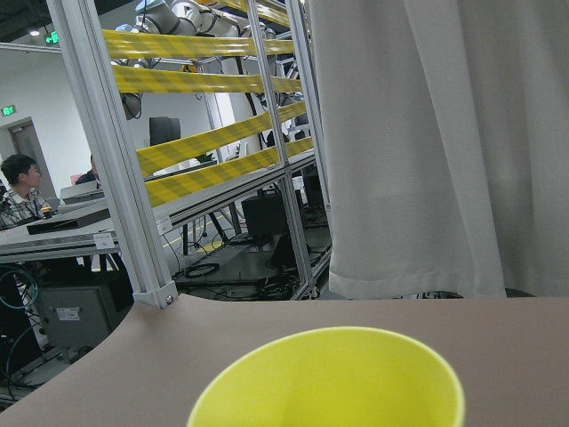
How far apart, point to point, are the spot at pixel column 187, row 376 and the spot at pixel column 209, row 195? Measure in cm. Around 136.1 cm.
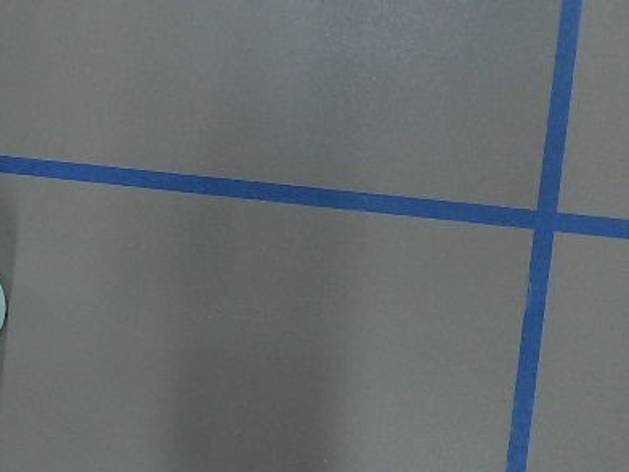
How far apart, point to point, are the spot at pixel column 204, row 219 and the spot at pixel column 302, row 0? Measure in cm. Around 13.2 cm.
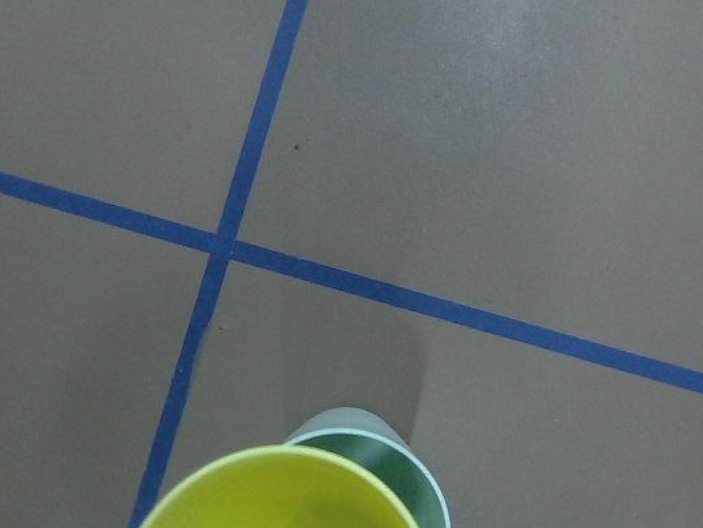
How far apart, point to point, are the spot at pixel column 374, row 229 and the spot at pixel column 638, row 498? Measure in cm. Around 18.9 cm.
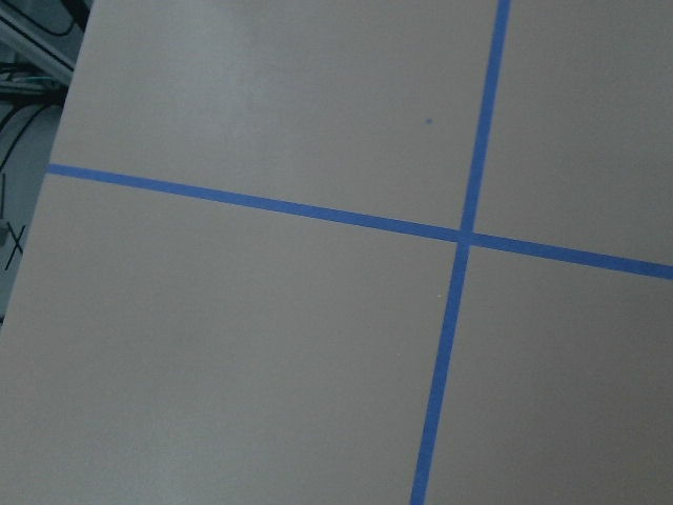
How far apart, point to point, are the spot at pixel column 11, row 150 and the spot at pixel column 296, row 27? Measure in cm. Around 133.2 cm.
